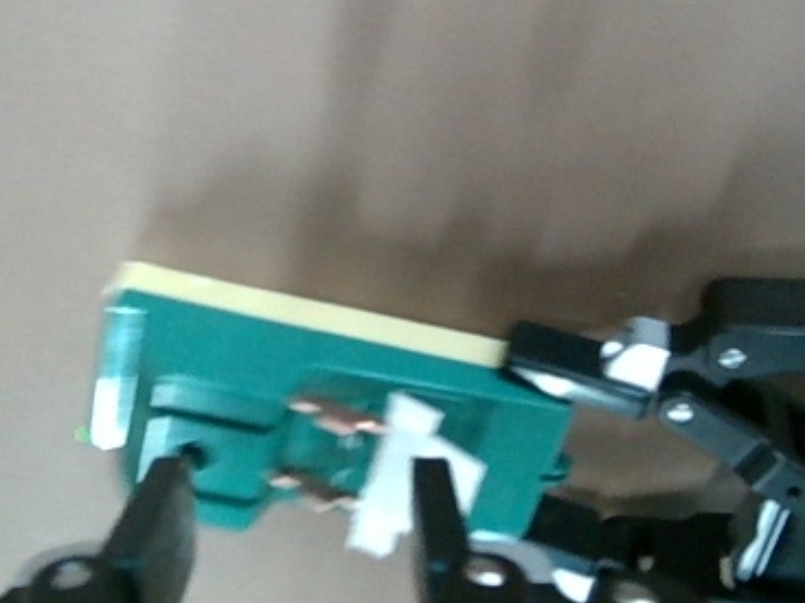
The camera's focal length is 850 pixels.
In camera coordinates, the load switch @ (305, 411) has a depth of 20.0 centimetres.
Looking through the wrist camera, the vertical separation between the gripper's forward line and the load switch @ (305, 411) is 0.7 centimetres up.
